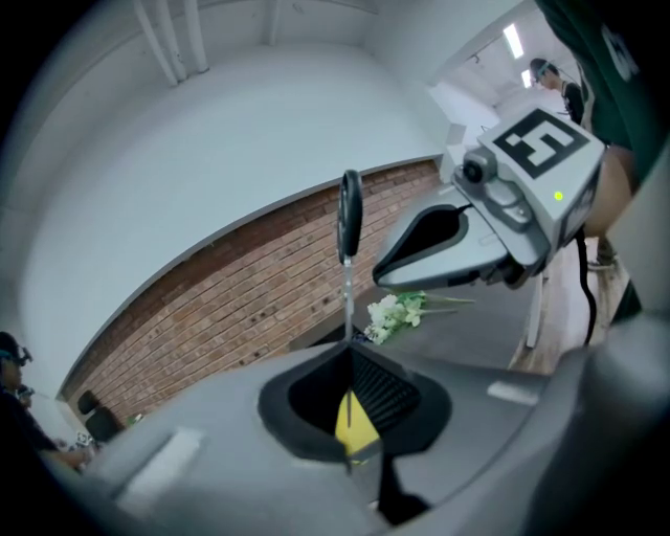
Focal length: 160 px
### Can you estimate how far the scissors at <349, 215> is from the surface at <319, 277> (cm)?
approx. 81.7 cm

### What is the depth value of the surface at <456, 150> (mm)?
approx. 1124 mm

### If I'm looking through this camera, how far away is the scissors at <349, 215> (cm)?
approx. 10.9 cm

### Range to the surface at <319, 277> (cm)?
approx. 90.9 cm

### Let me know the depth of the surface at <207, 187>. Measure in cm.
approx. 58.7 cm

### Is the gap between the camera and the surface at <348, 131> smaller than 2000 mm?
yes

